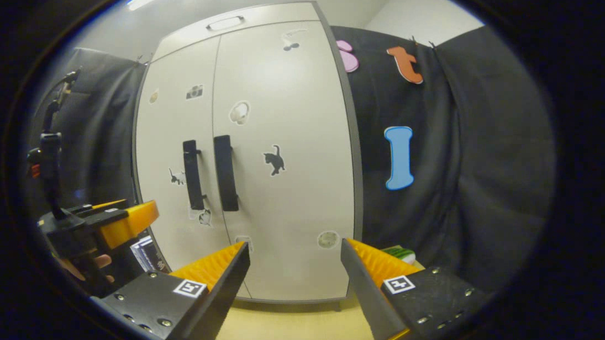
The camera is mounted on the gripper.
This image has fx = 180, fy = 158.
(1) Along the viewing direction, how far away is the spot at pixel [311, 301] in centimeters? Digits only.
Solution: 36.4
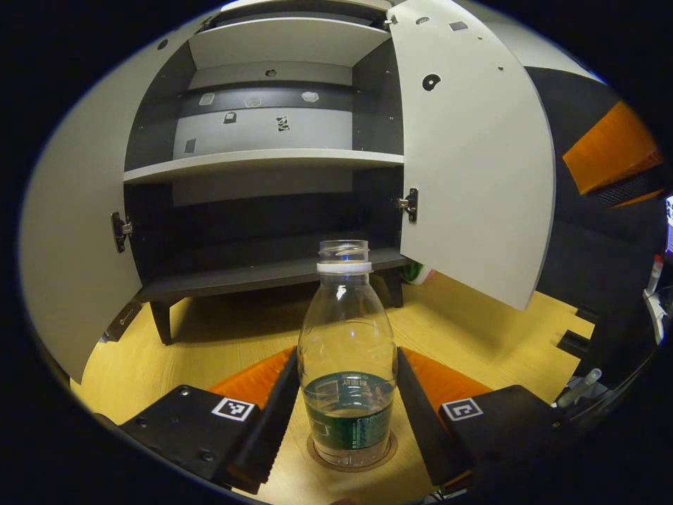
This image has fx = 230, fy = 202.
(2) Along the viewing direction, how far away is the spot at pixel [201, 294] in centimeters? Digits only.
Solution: 27.0
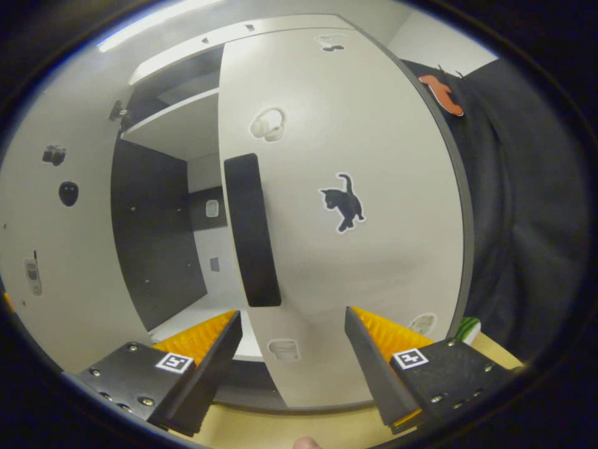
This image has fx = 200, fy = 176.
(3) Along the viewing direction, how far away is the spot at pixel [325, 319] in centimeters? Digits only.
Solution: 19.3
